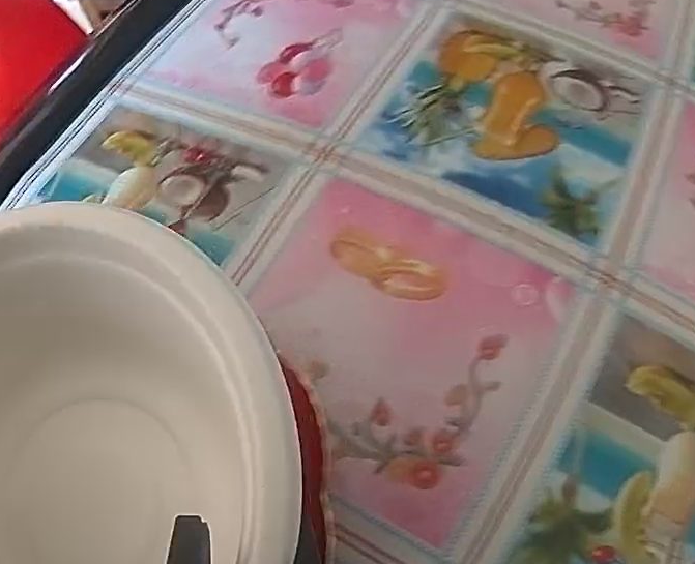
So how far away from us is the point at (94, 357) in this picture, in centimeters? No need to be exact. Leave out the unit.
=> 15
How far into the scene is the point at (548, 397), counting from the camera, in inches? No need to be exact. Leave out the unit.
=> 9
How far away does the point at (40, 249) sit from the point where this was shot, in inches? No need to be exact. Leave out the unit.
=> 5
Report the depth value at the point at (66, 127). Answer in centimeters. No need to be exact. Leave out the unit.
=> 34
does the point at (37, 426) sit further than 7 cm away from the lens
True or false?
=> True
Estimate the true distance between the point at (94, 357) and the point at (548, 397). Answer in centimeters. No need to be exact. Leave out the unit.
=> 17
